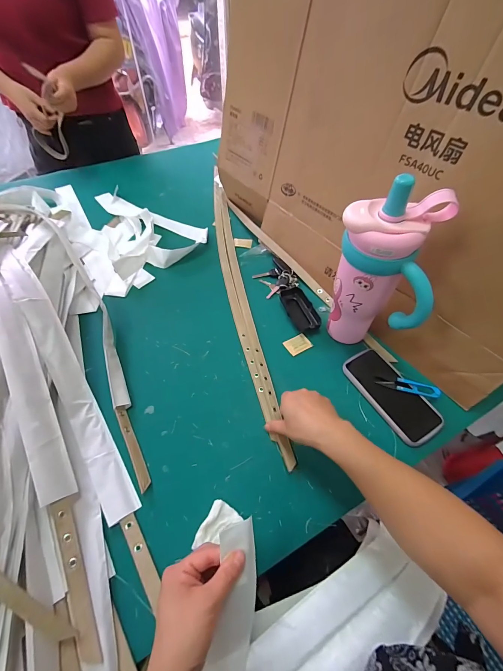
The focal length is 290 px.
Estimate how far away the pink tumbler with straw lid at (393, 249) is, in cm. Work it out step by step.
Edges: (402, 174), (358, 342)
Physical size across the view ≈ 27.1 cm
Size in the image = √((402 - 358)² + (342 - 174)²) = 174 px
Depth = focal length × physical size / size in the image = 290 × 27.1 / 174 = 45.2 cm
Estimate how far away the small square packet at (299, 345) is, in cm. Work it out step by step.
Edges: (286, 350), (308, 339)
Physical size across the view ≈ 4.7 cm
Size in the image = √((308 - 286)² + (350 - 339)²) = 25 px
Depth = focal length × physical size / size in the image = 290 × 4.7 / 25 = 54.5 cm
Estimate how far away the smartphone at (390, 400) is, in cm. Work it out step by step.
Edges: (356, 354), (431, 439)
Physical size across the view ≈ 19.3 cm
Size in the image = √((431 - 356)² + (439 - 354)²) = 113 px
Depth = focal length × physical size / size in the image = 290 × 19.3 / 113 = 49.5 cm
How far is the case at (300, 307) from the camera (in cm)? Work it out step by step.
Edges: (287, 288), (313, 332)
Physical size across the view ≈ 10.5 cm
Size in the image = √((313 - 287)² + (332 - 288)²) = 51 px
Depth = focal length × physical size / size in the image = 290 × 10.5 / 51 = 59.7 cm
